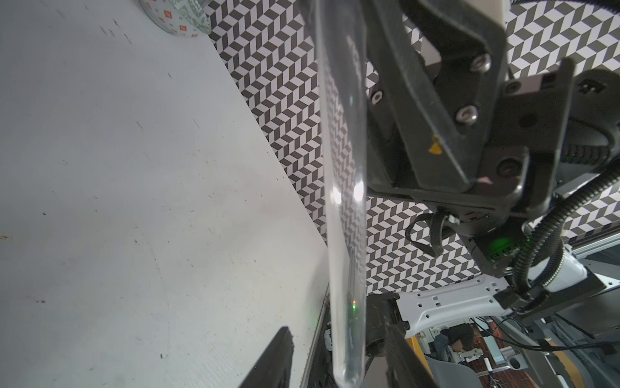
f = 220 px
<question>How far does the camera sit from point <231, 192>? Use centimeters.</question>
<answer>36.3 centimeters, roughly.</answer>
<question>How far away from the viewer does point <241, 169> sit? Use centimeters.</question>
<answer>About 42.1 centimeters from the camera.</answer>
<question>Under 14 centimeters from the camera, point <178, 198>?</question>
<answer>no</answer>
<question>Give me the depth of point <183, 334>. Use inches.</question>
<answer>The camera is 8.2 inches from point <183, 334>.</answer>
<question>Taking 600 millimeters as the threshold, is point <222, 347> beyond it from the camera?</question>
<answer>no</answer>
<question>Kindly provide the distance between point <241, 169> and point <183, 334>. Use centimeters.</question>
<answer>approx 28.0 centimeters</answer>
